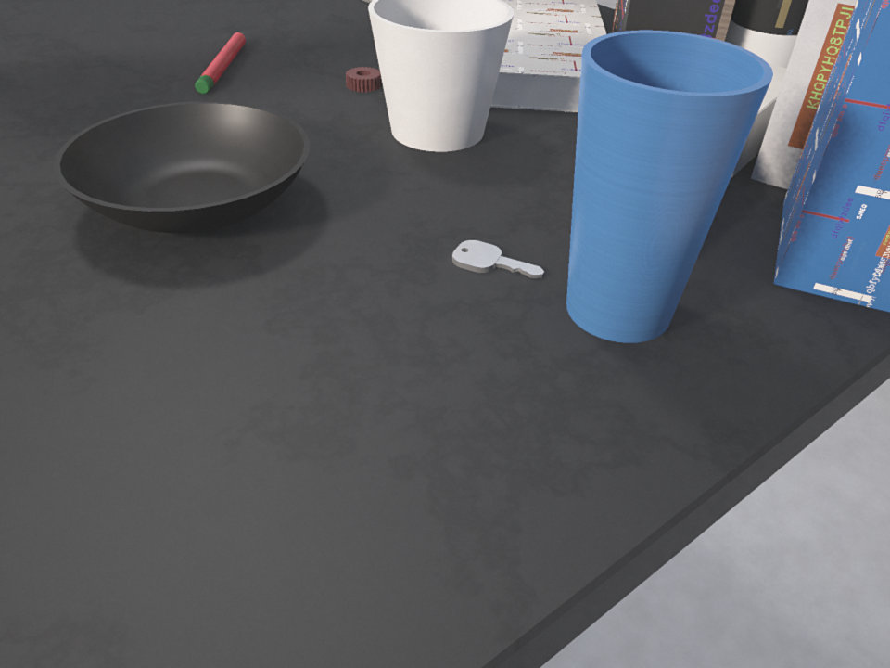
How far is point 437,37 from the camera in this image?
39.9 centimetres

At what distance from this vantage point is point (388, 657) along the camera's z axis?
207 millimetres

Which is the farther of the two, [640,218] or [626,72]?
[626,72]

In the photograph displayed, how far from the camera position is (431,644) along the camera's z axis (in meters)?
0.21

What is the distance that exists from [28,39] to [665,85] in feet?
1.72

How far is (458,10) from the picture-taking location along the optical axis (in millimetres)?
464

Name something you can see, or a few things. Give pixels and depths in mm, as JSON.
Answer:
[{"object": "key", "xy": [489, 260], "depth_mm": 358}]

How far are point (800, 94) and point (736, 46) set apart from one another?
14.9cm

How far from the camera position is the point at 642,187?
0.27 m

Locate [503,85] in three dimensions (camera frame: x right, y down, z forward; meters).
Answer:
(0.040, -0.169, 0.503)

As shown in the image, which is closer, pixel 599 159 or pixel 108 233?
pixel 599 159

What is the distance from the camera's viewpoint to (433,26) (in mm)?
469

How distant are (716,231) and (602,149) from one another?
15.4cm

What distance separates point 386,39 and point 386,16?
1.73 inches

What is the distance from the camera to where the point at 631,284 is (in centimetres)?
29.5

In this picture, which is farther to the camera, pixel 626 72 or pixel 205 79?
pixel 205 79

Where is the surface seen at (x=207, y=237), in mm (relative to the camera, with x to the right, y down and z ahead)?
(-120, -49, 371)

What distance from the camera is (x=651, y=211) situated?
0.887 ft
